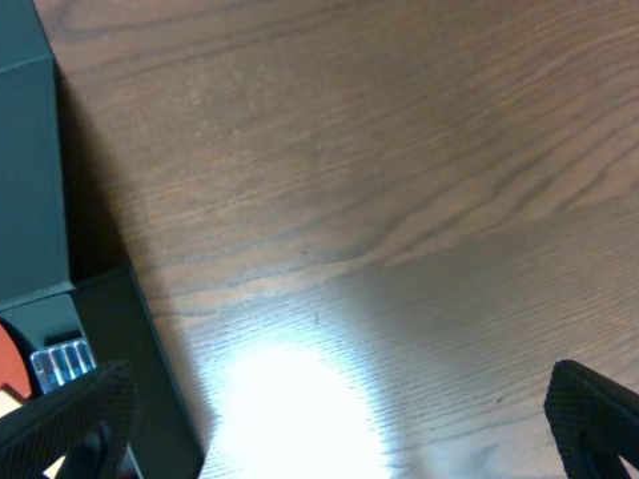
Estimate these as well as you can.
Query: Looking at this photo, would you say pixel (176, 270) is nearer to the camera than pixel (143, 455)? Answer in JSON.
Result: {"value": false}
Query: how far away is pixel (610, 80) from the camera in this shot
I need it in centimeters. Answer in JSON.
Result: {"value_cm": 32.3}
Query: how far between pixel (176, 270) and pixel (569, 174)
I need it in centimeters. Answer in JSON.
Result: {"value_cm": 32.3}
Query: Checking: how far is pixel (296, 162) from my camera right now, in centimeters? Answer in JSON.
Result: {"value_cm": 33.7}
Query: Give me the range from the camera to pixel (285, 128). I need it in centimeters. Answer in JSON.
Result: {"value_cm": 33.3}
Query: the depth at pixel (569, 174), in centimeters? Answer in JSON.
Result: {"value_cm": 33.4}
Query: distance pixel (285, 128) and pixel (378, 237)
I need it in centimeters. Answer in JSON.
Result: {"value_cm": 11.2}
